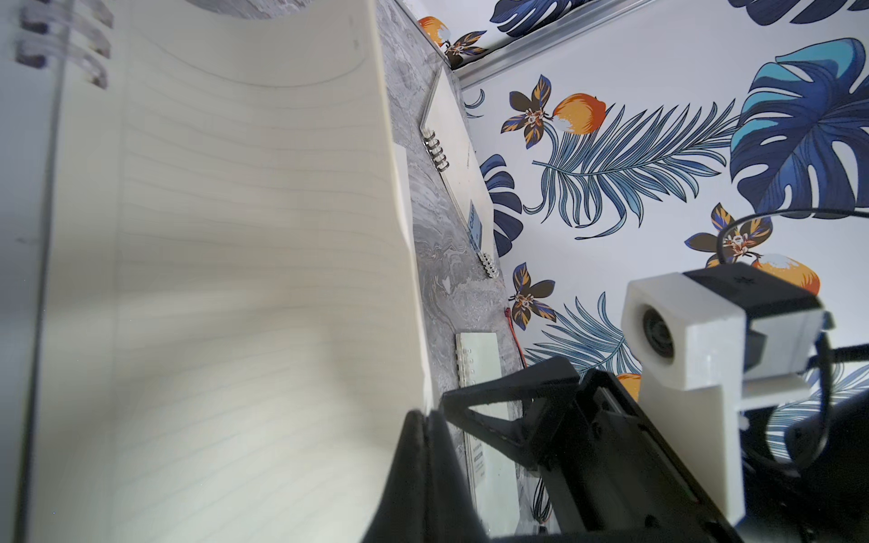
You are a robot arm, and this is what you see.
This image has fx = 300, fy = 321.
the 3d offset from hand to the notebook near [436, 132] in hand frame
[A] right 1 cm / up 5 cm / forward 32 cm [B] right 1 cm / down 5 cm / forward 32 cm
A
